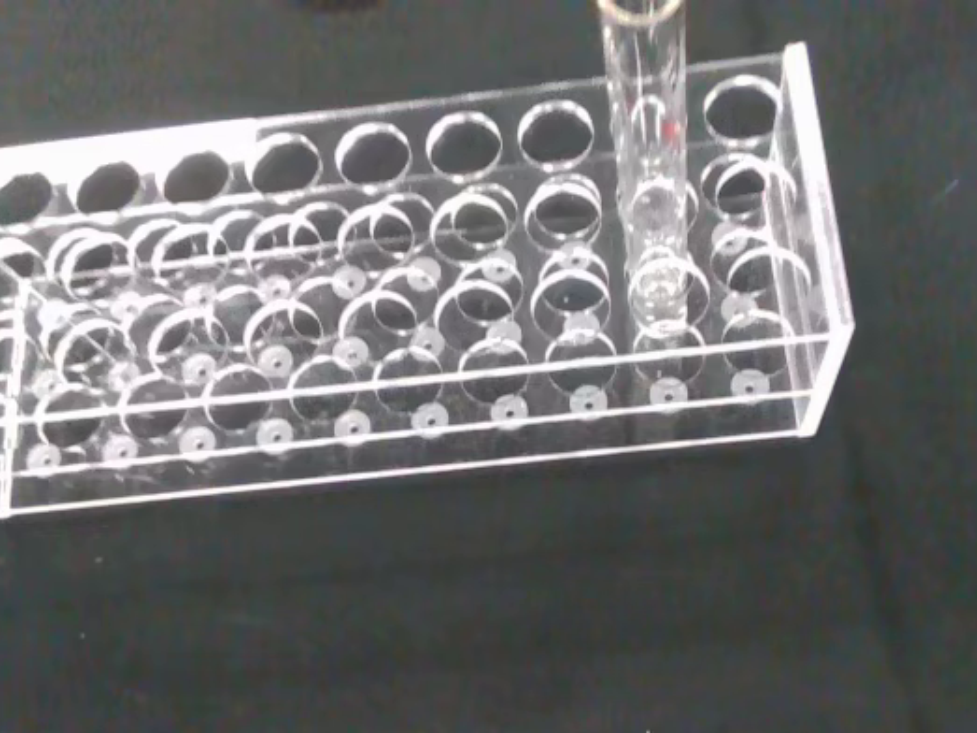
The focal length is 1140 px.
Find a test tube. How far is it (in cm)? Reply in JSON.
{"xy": [645, 186], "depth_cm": 26.7}
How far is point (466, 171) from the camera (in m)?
0.306
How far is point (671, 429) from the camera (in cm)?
33.4
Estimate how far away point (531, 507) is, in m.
0.332
